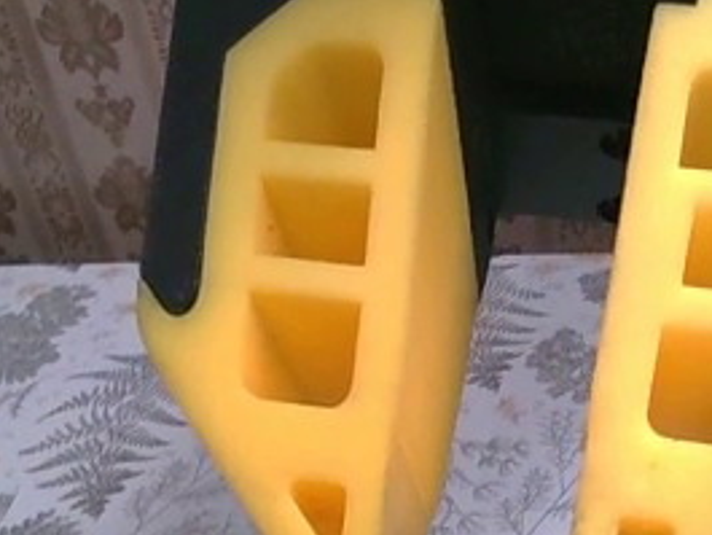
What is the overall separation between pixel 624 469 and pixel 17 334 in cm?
71.5

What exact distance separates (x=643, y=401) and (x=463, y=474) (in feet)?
1.543

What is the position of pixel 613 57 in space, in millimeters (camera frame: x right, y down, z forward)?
(33, -27, 132)

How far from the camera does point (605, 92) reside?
138 millimetres

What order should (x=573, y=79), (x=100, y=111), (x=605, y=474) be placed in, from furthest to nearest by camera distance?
(x=100, y=111) → (x=573, y=79) → (x=605, y=474)

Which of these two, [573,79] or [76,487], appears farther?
[76,487]

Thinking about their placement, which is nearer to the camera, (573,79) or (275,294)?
(275,294)

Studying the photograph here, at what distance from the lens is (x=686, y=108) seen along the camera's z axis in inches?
3.79

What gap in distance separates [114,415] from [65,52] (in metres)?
0.304

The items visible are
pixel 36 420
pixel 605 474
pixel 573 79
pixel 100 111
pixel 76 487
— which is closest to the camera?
pixel 605 474

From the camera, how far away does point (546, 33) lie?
13.1cm

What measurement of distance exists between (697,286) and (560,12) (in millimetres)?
44

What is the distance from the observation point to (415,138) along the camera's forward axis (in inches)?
3.95

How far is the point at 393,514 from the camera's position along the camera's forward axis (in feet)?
0.318

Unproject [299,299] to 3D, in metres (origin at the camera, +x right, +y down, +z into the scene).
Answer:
(-0.005, 0.003, 0.100)

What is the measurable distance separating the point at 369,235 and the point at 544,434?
1.590ft

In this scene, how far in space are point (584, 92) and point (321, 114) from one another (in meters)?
0.045

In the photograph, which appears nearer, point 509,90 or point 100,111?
point 509,90

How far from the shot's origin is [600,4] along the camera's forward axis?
12.4 centimetres

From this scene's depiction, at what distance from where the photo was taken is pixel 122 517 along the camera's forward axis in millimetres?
568

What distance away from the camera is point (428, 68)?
102mm

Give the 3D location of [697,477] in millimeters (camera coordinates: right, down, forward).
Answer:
(29, 18, 86)

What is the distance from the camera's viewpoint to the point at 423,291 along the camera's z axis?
0.104 metres
